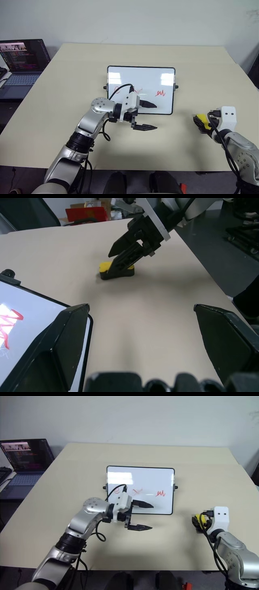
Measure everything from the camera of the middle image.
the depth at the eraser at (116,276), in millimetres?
311 millimetres.

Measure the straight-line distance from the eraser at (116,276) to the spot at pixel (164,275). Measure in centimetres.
9.2 centimetres.

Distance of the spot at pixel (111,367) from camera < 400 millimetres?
Yes.

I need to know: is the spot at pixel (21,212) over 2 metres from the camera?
No.

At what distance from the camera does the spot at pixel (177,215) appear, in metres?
0.240 metres.

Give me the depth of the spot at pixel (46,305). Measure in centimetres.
19.4 centimetres.

